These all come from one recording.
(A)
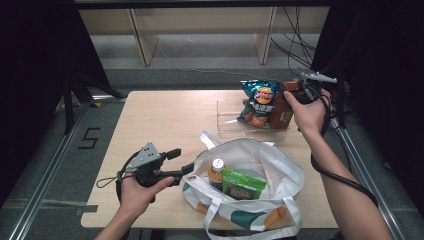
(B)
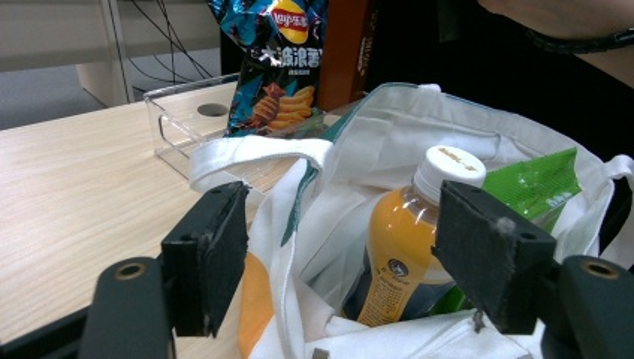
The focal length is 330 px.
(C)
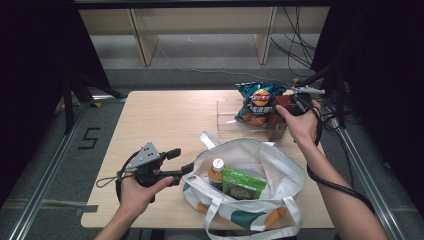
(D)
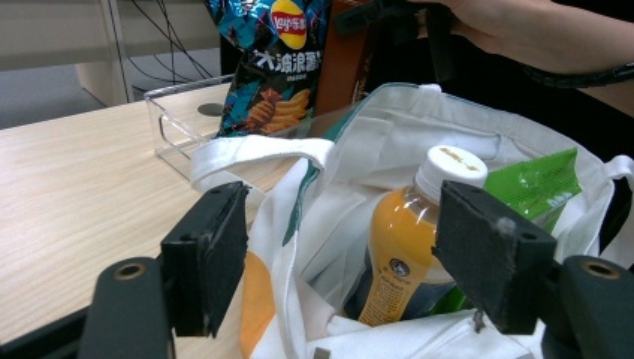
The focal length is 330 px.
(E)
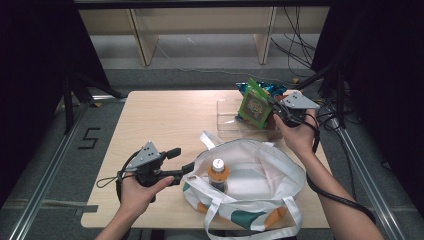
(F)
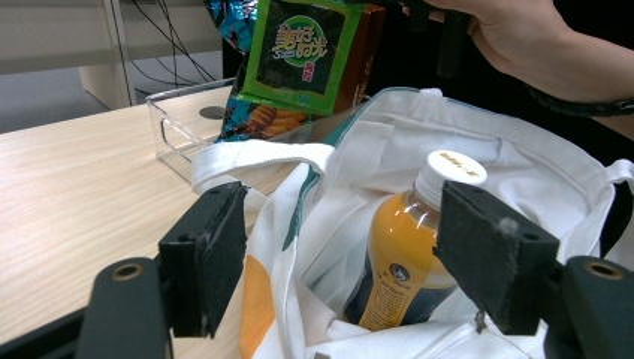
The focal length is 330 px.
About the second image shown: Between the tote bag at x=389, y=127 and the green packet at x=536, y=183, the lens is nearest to the green packet.
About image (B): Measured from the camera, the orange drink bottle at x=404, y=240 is 17 centimeters away.
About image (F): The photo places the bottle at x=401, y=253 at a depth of 17 centimeters.
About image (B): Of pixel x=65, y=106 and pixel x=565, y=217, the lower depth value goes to pixel x=565, y=217.
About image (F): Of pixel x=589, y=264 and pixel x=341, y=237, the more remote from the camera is pixel x=341, y=237.
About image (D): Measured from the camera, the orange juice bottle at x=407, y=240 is 17 centimeters away.
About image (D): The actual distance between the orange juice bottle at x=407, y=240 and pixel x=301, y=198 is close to 6 centimeters.
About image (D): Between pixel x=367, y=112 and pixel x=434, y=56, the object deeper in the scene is pixel x=434, y=56.
